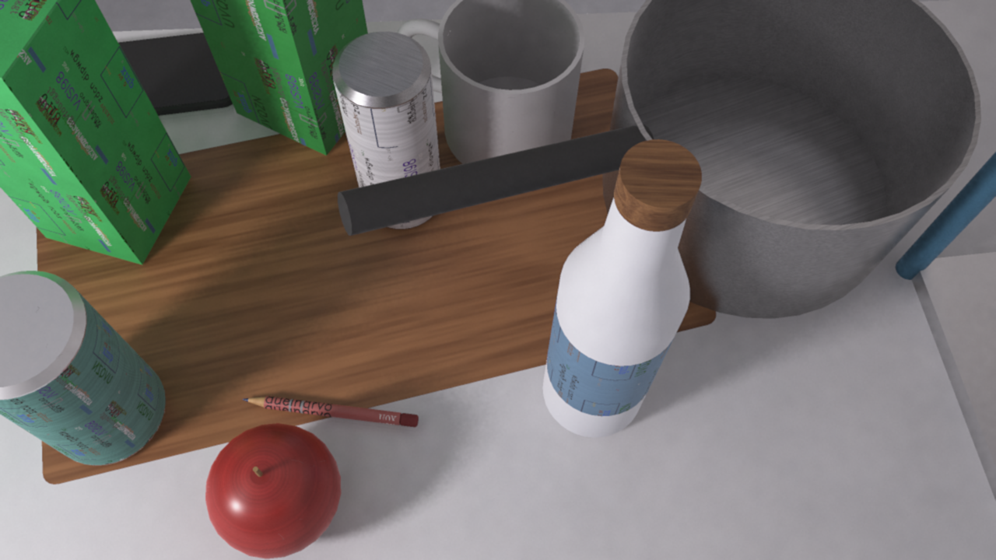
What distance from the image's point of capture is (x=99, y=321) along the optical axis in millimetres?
428

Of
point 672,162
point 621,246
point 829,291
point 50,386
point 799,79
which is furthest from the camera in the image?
point 799,79

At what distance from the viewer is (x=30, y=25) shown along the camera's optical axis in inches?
16.13

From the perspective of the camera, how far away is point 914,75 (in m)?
0.535

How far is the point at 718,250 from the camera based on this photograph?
483 mm

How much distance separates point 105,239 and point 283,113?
13.8 cm

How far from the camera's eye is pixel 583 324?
38.5cm

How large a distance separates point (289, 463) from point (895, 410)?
354mm

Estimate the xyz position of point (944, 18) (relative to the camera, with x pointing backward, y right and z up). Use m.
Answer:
(-0.661, 0.342, 0.201)

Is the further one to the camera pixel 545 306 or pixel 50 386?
pixel 545 306

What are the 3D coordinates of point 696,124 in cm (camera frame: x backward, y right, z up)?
(-60.7, 13.9, 10.9)

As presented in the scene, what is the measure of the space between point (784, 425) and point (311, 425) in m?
0.280

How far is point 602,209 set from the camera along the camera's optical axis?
57.9 cm

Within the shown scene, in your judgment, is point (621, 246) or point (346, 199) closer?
point (621, 246)

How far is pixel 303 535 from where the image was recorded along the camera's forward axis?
0.437 meters

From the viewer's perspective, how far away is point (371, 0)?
6.239 ft

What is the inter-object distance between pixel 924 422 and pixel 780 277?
0.425ft
